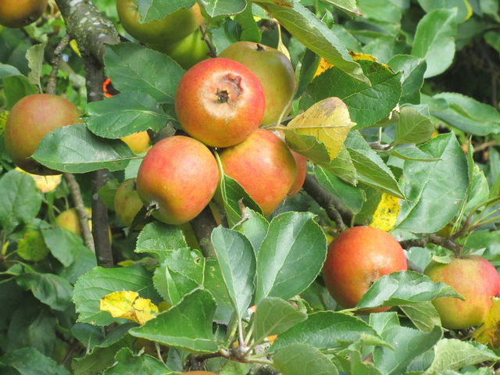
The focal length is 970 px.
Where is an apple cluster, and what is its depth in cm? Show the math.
Position in the image: (227, 130)
Edge pixels: (165, 222), (282, 53)
Span in the image = sqrt((282 - 165)**2 + (222 - 53)**2) = 206 px
Actual span ~ 17.0 cm
Distance from the camera = focal length * actual span / span in the image = 970 * 17.0 / 206 = 80.0 cm
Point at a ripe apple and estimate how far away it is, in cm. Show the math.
Position in the image: (219, 102)
Edge pixels: (177, 88), (262, 115)
Span in the image = sqrt((262 - 177)**2 + (115 - 88)**2) = 89 px
Actual span ~ 7.3 cm
Distance from the camera = focal length * actual span / span in the image = 970 * 7.3 / 89 = 79.6 cm
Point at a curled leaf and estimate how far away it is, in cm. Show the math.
Position in the image: (129, 306)
Edge pixels: (101, 300), (157, 312)
Span in the image = sqrt((157 - 101)**2 + (312 - 300)**2) = 57 px
Actual span ~ 4.5 cm
Distance from the camera = focal length * actual span / span in the image = 970 * 4.5 / 57 = 76.6 cm
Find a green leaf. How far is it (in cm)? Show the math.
Position in the image: (325, 331)
Edge pixels: (276, 338), (372, 327)
Span in the image = sqrt((372 - 276)**2 + (338 - 327)**2) = 97 px
Actual span ~ 7.3 cm
Distance from the camera = focal length * actual span / span in the image = 970 * 7.3 / 97 = 73.0 cm
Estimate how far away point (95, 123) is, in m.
0.844
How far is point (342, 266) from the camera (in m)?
0.916
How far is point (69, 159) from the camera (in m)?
0.831
